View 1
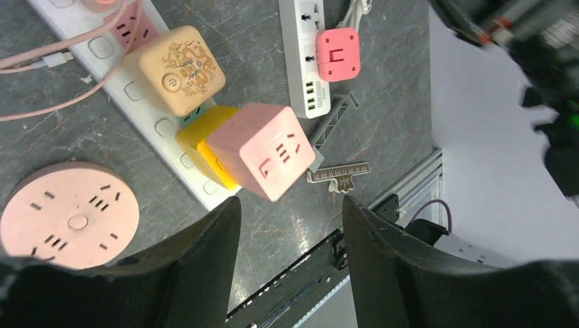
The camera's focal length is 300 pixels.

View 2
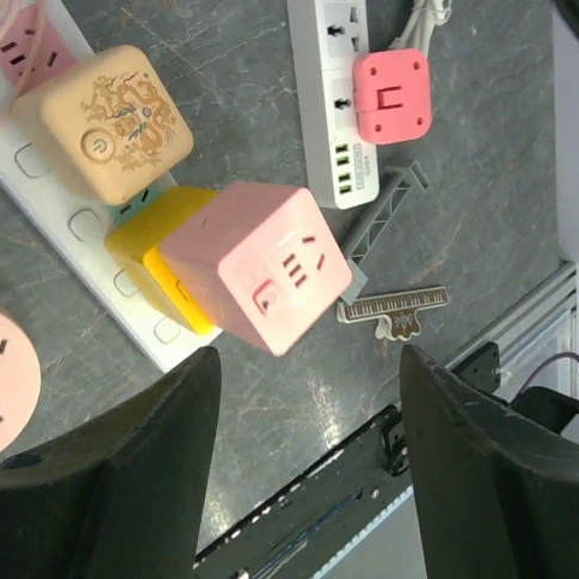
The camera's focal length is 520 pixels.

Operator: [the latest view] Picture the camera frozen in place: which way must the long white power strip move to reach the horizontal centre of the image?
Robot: right
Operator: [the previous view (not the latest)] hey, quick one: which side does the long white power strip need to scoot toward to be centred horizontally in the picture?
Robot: right
